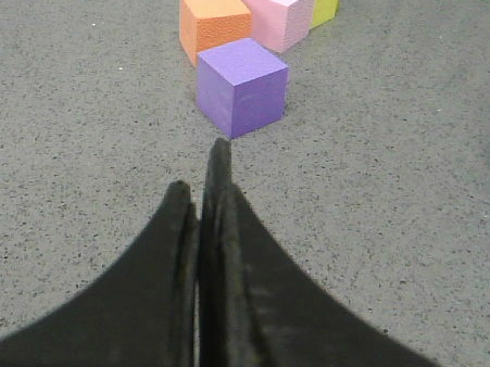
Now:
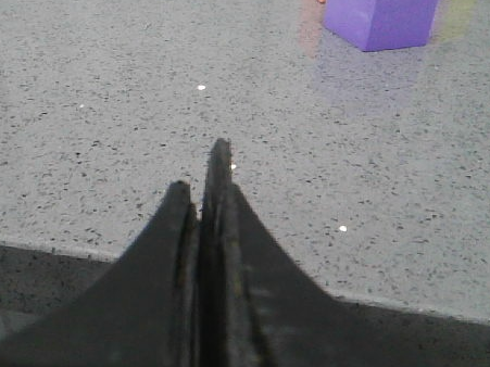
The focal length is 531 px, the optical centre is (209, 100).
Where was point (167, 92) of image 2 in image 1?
[61, 236]
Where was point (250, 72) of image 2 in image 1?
[132, 190]
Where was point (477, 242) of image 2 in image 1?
out of view
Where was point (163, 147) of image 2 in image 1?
hidden
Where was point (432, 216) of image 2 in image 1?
hidden
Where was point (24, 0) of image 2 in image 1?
out of view
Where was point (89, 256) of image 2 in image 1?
out of view
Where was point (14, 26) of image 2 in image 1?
out of view
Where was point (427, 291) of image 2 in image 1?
out of view
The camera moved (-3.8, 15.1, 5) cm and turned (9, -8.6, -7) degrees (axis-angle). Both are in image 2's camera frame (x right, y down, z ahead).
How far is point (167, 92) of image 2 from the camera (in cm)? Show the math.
Match in image 1: (61, 236)
Lens distortion: small
Corrected for the turn = (61, 236) rotated by (-9, 8.6, 7) degrees = (118, 308)
Parallax in y = 308 - 92 = 216 px
Pixels from centre = 308 - 100 = 208 px
Depth = (focal length × move down - pixels from centre × move ahead) / parallax = (531 × 15.1 - 208 × 5) / 216 = (8018.1 - 1040) / 216 = 6978.1 / 216 = 32.3 cm
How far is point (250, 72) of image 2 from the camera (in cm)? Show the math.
Match in image 1: (132, 190)
Lens distortion: small
Corrected for the turn = (132, 190) rotated by (-9, 8.6, 7) degrees = (195, 272)
Parallax in y = 272 - 72 = 200 px
Pixels from centre = 272 - 100 = 172 px
Depth = (focal length × move down - pixels from centre × move ahead) / parallax = (531 × 15.1 - 172 × 5) / 200 = (8018.1 - 860) / 200 = 7158.1 / 200 = 35.8 cm
